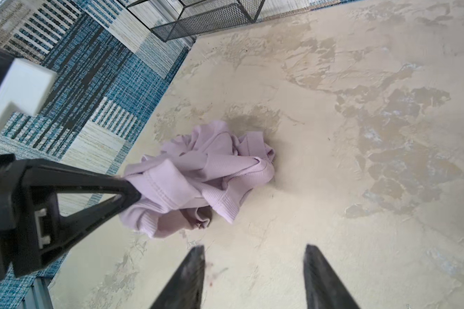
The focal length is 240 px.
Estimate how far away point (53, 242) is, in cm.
17.4
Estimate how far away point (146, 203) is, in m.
0.233
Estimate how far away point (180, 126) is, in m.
0.548
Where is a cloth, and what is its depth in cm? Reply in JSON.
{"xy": [209, 165], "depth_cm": 26.4}
